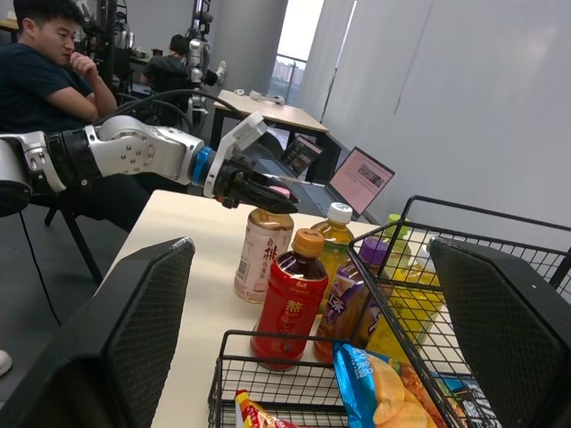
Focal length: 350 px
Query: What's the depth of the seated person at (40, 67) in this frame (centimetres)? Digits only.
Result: 112.4
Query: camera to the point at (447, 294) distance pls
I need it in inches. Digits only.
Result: 3.7
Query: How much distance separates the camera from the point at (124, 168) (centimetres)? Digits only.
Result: 40.6
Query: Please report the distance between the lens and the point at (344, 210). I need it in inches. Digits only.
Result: 16.8
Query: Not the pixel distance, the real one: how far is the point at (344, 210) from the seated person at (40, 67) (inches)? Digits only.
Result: 47.9
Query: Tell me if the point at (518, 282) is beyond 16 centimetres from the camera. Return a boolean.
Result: false
